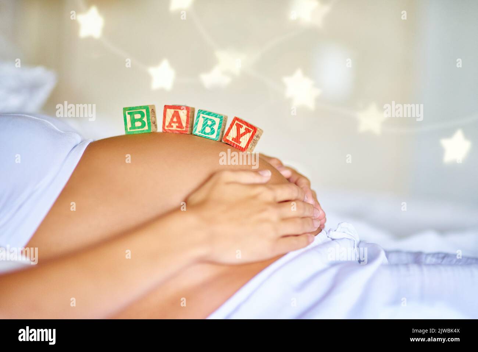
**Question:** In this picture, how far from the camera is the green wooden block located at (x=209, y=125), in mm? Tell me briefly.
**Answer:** The distance from the camera to the green wooden block located at (x=209, y=125) is 682 mm.

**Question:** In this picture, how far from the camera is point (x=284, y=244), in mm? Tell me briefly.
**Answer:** The distance from the camera to point (x=284, y=244) is 591 mm.

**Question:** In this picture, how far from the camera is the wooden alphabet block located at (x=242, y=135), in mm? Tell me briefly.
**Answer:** The distance from the camera to the wooden alphabet block located at (x=242, y=135) is 680 mm.

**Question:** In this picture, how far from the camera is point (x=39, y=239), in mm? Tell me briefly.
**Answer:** The distance from the camera to point (x=39, y=239) is 569 mm.

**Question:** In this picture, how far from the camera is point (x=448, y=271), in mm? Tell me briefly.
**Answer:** The distance from the camera to point (x=448, y=271) is 591 mm.

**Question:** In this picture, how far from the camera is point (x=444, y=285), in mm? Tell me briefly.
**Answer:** The distance from the camera to point (x=444, y=285) is 578 mm.

